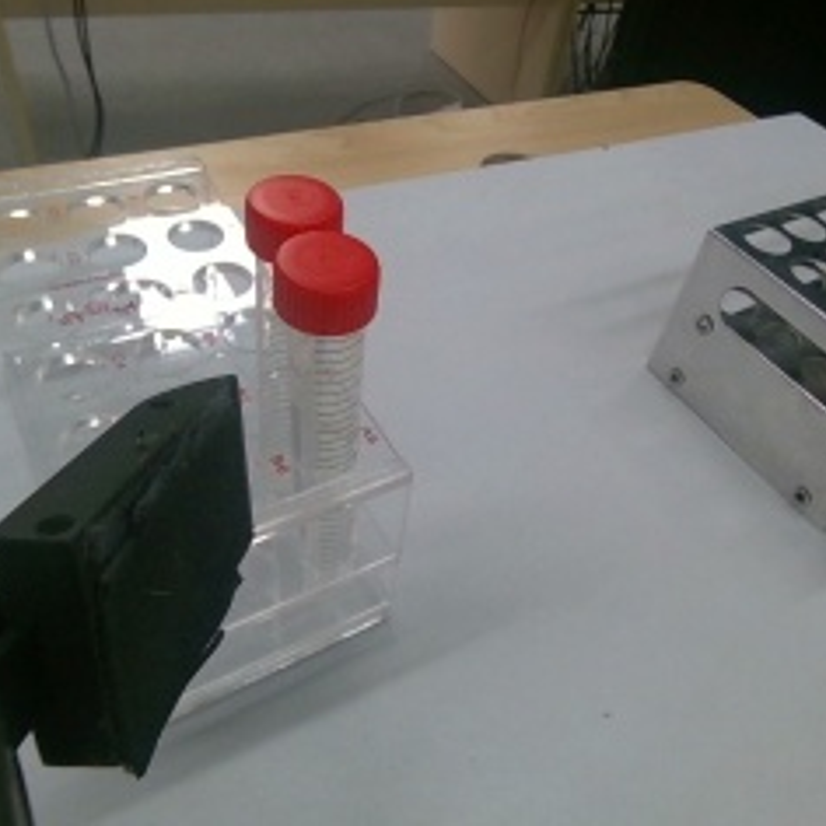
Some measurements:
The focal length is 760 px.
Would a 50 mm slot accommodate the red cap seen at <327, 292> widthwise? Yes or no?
yes
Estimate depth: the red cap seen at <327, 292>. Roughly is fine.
142 mm
